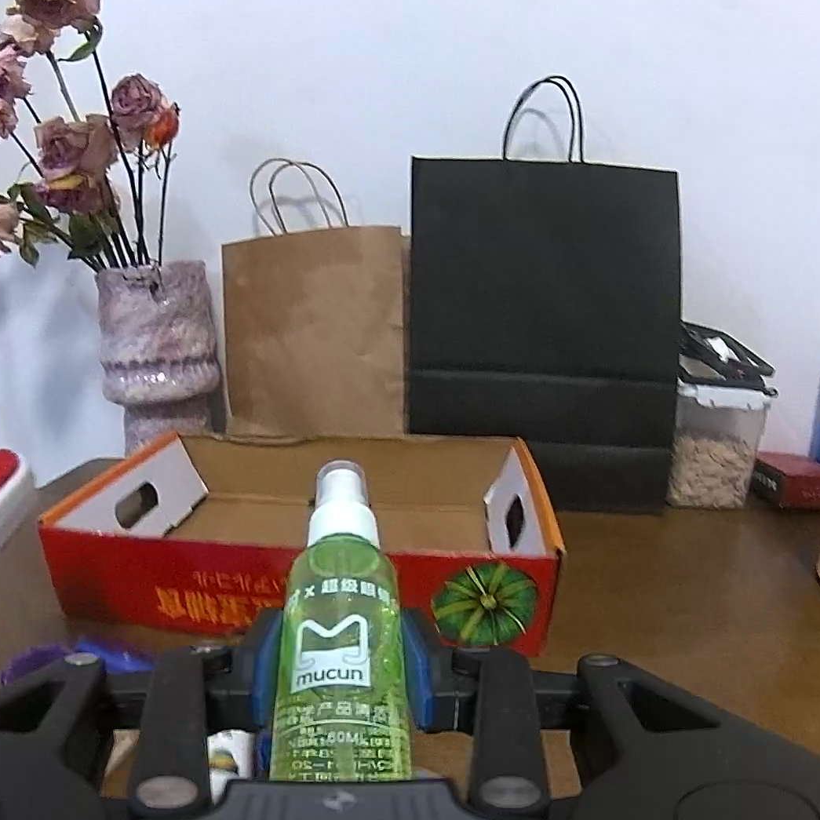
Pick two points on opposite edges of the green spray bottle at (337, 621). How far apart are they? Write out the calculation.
Actual size ≈ 2.6 cm
Edges: (282, 621), (399, 621)
Apparent size = 399 - 282 = 117 px
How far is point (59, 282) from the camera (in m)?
0.688
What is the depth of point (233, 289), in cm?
60.5
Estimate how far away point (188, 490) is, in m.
0.538
